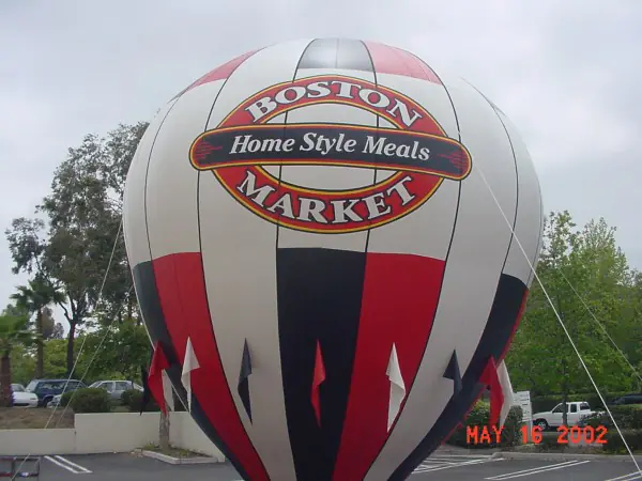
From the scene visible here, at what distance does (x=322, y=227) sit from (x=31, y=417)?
70.5 feet

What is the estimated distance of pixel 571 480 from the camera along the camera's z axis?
53.7 feet

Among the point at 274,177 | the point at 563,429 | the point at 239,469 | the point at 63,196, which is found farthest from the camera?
the point at 63,196

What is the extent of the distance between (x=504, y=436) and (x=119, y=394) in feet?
48.3

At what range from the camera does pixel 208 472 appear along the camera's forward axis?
18.5 meters

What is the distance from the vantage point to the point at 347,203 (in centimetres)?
655

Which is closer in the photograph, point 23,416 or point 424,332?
point 424,332

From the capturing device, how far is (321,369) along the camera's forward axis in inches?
261

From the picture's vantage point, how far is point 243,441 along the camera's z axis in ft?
24.1

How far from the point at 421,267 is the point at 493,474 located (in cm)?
1263

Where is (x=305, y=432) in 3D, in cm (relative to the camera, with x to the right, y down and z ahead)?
(-14, 169, 700)

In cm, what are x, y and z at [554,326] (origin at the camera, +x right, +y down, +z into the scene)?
(647, 238, 2197)

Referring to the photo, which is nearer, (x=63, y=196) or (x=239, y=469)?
(x=239, y=469)

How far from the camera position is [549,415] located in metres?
28.4

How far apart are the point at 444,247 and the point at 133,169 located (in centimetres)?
343

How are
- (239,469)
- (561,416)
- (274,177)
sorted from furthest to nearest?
1. (561,416)
2. (239,469)
3. (274,177)

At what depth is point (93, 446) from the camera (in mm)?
23719

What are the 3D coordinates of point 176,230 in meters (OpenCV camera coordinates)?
(-1.30, -0.09, 7.11)

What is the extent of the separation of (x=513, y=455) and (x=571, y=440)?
84.8 inches

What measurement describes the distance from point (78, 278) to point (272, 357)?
27770mm

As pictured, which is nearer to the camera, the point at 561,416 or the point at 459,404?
the point at 459,404

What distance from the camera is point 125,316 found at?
3170 cm

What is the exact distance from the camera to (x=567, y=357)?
21594mm
